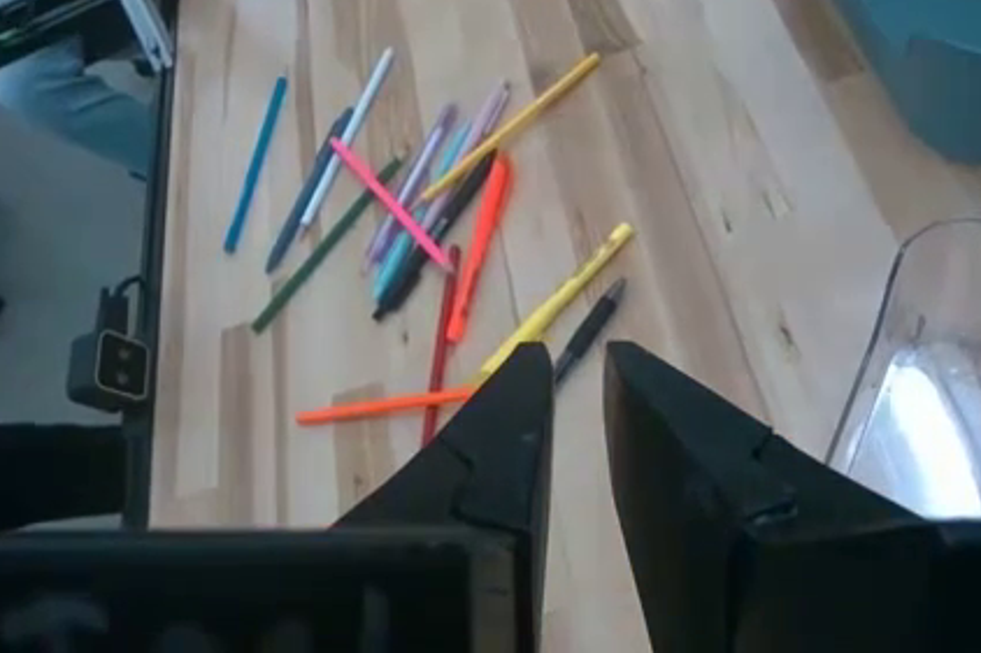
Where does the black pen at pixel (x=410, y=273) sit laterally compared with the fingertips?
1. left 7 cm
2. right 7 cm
1. left 7 cm
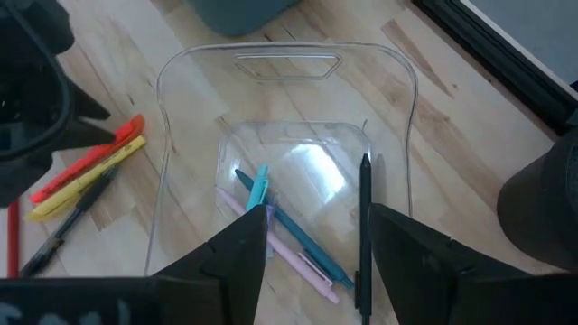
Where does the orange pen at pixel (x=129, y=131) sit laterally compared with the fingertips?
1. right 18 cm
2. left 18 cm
2. left 18 cm
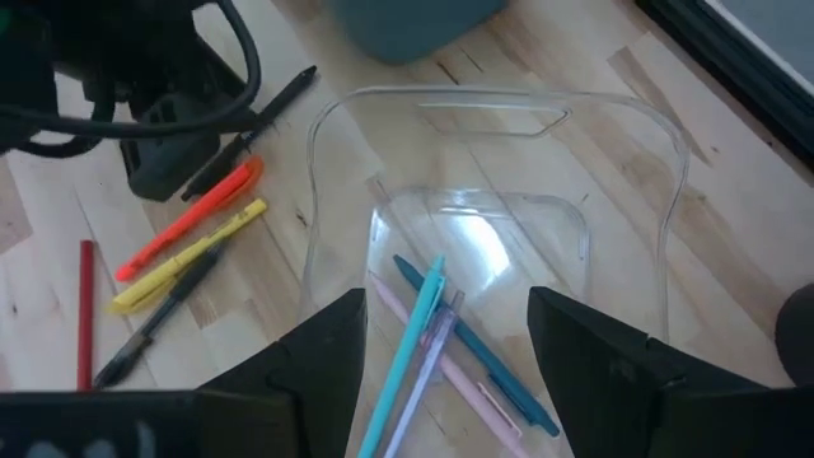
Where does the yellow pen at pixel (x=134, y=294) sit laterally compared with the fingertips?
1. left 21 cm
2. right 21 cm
1. left 21 cm
